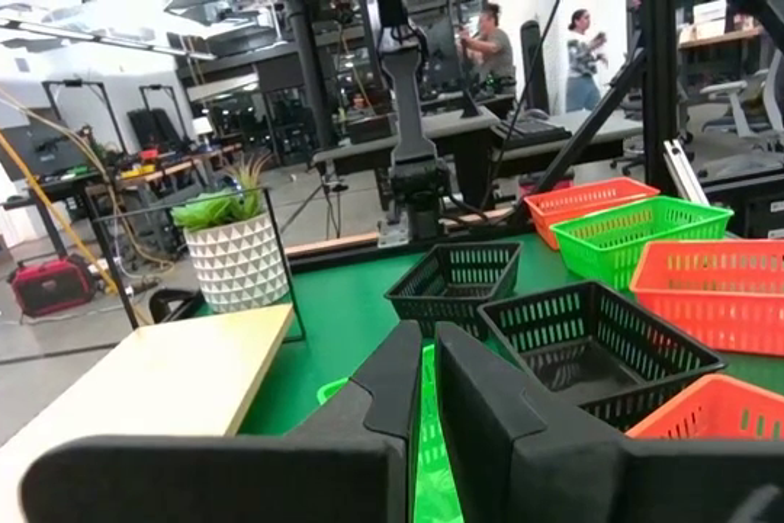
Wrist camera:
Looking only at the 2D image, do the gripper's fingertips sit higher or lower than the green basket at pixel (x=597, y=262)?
lower
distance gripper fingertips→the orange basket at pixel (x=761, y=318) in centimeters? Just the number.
35.2
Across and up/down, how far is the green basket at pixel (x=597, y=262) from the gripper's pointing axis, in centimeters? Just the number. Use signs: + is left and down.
[-21.2, 10.6]
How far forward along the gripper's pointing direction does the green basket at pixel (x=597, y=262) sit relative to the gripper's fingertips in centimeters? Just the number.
35.9
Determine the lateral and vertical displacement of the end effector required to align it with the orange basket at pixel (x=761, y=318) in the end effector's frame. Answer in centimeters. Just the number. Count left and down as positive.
[-26.6, 9.6]
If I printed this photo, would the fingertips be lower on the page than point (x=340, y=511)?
no
